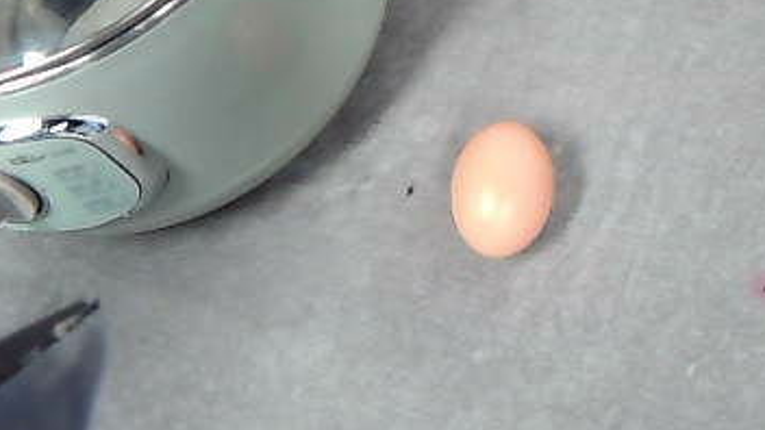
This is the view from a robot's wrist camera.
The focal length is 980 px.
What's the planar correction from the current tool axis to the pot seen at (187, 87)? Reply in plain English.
Move the gripper 10.4 cm to the left and 4.3 cm down.
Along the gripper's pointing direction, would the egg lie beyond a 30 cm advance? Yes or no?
no
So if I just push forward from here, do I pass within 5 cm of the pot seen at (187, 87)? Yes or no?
no
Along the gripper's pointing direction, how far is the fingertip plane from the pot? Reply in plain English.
23.6 cm ahead.
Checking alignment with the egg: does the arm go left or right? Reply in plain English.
Hmm, right.
